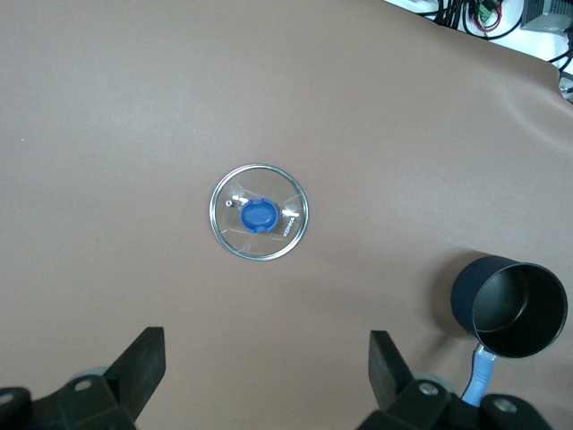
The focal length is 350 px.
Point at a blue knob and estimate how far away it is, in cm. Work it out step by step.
Pixel: (260, 214)
Opposite edges: (241, 218), (278, 213)
Size in pixels = sqrt((278 - 241)^2 + (218 - 213)^2) = 37 px
True size ≈ 6.1 cm
Distance = focal length * true size / size in pixels = 350 * 6.1 / 37 = 57.7 cm
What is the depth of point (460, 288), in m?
0.626
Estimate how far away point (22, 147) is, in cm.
58.0
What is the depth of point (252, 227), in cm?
56.7
